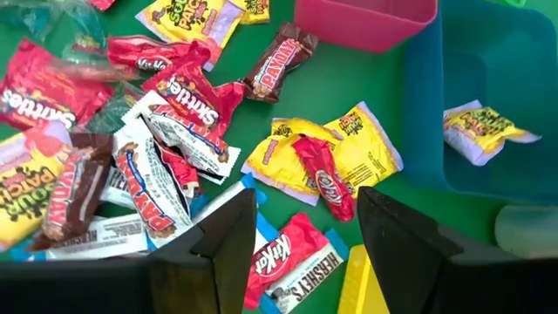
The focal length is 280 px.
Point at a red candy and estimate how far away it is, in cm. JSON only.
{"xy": [310, 147], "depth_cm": 25.3}
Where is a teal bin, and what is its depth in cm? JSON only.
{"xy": [481, 56], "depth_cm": 33.1}
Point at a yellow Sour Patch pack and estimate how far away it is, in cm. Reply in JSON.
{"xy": [36, 149], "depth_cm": 22.8}
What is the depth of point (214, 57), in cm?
27.8
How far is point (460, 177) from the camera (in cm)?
30.3
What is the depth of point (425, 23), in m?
0.25
